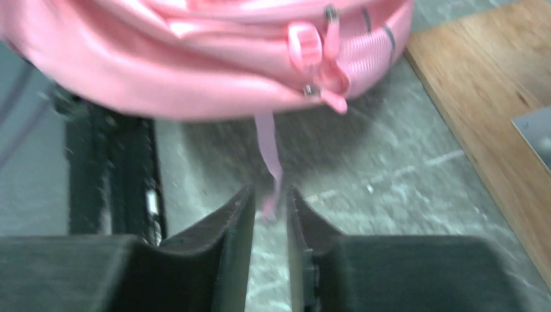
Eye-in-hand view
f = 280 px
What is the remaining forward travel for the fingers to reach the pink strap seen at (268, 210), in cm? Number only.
8.9

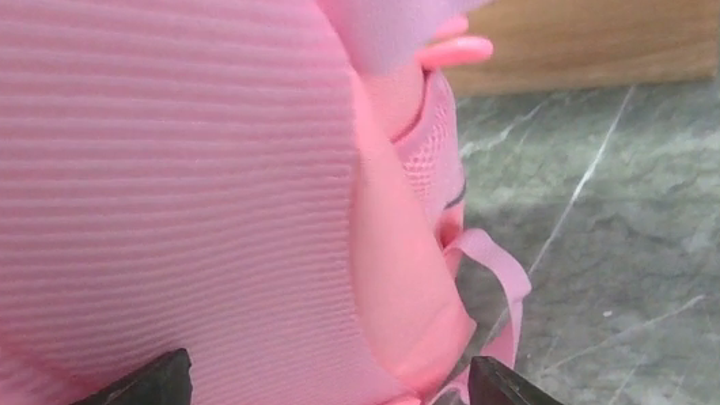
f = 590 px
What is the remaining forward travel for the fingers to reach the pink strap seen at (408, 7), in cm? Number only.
5.5

